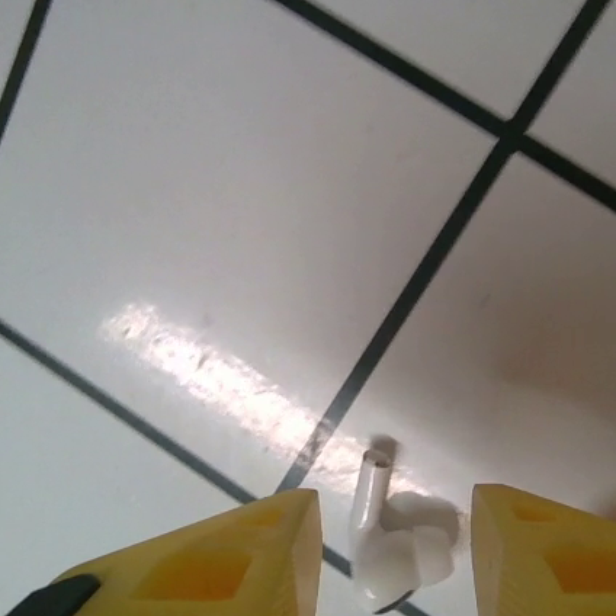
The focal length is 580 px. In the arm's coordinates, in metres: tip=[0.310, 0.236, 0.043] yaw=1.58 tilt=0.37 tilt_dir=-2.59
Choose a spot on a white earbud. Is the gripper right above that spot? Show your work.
White earbud: pixel (398, 561)
Going straight down, the gripper lands at: (422, 443)
Gap right in the image ≈ -0.005 m
Gap up in the image ≈ -0.029 m
Image right, in the arm's axes = (cos(yaw), sin(yaw)) = (cos(1.58), sin(1.58)) = (-0.009, 1.000)
Image up, in the arm's axes = (-sin(yaw), cos(yaw)) = (-1.000, -0.009)
Move = gap right · image right + gap up · image up = -0.005 · (-0.009, 1.000) + (-0.029) · (-1.000, -0.009) = (0.029, -0.005) m
Target = tip + move = (0.310, 0.236) + (0.029, -0.005) = (0.339, 0.231) m
Distance to move = √(0.029² + (-0.005)²) = 0.029 m
Lined up (within 0.02 m)? 0.029 ≥ 0.02, so no
